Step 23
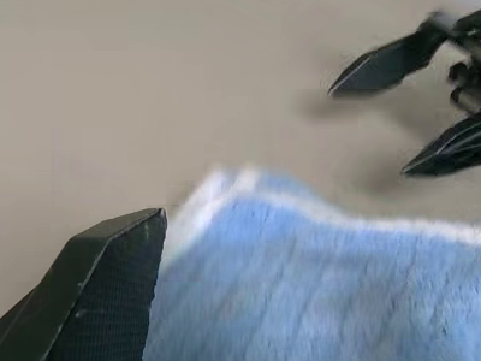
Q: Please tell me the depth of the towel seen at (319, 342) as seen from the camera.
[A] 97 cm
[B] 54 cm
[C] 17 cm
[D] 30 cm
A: [C]
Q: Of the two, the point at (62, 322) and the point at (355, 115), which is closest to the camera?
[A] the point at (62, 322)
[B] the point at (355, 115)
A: [A]
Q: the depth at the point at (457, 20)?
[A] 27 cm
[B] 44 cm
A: [A]
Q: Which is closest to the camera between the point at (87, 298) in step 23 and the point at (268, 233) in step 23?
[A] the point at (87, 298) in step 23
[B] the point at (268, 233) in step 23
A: [A]
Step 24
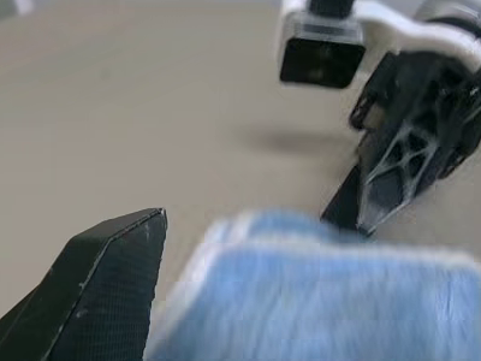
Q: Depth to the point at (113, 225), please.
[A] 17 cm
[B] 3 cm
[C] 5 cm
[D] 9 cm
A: [D]
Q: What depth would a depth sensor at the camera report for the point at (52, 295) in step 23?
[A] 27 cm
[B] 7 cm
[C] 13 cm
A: [B]
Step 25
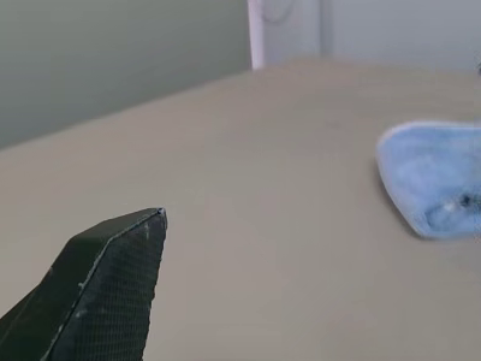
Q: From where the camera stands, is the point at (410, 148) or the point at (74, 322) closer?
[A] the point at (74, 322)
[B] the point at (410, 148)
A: [A]
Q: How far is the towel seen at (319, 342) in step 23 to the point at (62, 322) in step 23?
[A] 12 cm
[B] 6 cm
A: [A]
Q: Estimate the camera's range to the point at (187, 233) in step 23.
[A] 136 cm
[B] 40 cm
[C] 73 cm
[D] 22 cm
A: [D]
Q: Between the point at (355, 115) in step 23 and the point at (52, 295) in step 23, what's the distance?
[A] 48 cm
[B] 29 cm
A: [B]
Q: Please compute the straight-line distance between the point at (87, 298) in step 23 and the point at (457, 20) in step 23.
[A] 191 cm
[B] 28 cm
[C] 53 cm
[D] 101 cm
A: [B]
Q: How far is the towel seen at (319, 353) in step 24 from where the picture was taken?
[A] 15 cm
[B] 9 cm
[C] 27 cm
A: [A]
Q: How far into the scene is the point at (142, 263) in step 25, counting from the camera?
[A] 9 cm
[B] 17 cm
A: [A]
